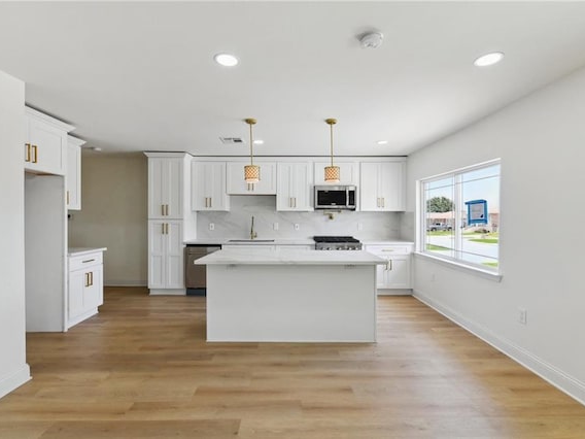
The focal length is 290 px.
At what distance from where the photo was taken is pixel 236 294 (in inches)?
118

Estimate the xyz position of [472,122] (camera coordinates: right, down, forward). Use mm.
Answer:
(1942, -1052, 3191)

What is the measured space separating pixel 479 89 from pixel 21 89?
355 cm

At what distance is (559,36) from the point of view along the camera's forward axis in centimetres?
169

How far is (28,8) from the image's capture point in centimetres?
148

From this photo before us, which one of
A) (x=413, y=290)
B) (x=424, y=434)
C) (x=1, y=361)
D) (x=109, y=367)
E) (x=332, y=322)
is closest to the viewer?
(x=424, y=434)

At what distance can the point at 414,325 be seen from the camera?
3432 millimetres

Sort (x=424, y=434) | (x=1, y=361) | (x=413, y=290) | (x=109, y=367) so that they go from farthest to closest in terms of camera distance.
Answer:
(x=413, y=290) > (x=109, y=367) > (x=1, y=361) > (x=424, y=434)

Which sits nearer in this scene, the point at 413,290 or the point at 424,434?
the point at 424,434

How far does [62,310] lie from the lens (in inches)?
126

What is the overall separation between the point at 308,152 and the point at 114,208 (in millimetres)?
3628

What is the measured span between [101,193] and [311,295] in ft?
14.7

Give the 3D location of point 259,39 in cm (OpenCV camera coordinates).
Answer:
(-20, -105, 172)

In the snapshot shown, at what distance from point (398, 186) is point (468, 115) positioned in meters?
2.14

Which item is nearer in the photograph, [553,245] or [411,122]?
[553,245]

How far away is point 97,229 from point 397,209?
535 centimetres

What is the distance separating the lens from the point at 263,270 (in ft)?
9.78

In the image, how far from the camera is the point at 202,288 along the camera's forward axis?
4.67 metres

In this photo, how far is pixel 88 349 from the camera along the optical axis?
277 centimetres

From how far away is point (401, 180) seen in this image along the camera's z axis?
5.08 m

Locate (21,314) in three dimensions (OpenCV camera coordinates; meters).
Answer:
(-2.04, 0.72, 2.20)

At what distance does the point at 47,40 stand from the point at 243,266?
2.20m

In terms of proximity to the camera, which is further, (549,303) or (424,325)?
(424,325)
